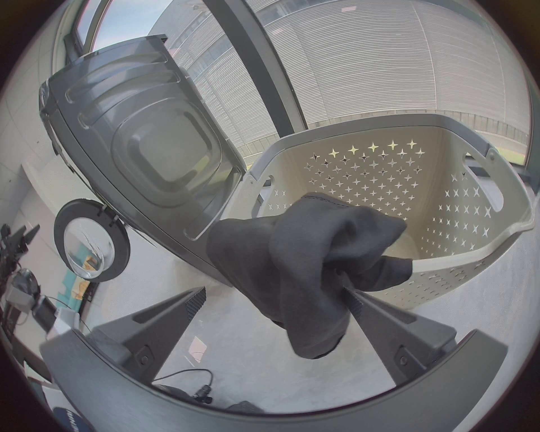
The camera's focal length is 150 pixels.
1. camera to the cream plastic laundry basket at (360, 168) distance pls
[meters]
~0.274m
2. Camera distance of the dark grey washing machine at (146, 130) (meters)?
~0.246m
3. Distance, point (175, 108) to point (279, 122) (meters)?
~0.346m
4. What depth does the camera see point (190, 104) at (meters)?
~0.332m
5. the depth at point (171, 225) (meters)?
~0.315m
